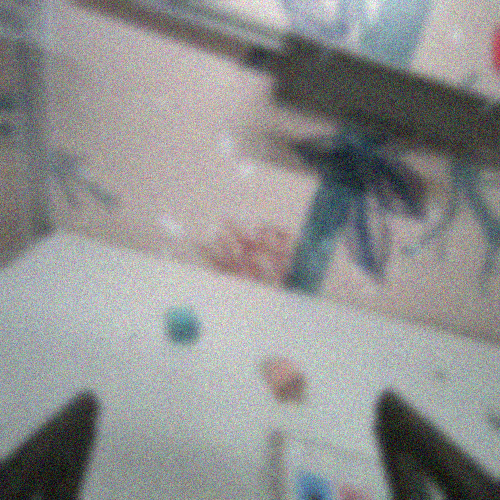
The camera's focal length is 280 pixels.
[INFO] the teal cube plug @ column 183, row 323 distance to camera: 0.417 m.
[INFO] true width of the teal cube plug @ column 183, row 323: 0.046 m.
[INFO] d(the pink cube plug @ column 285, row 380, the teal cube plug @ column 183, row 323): 0.162 m.
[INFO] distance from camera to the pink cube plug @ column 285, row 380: 0.380 m.
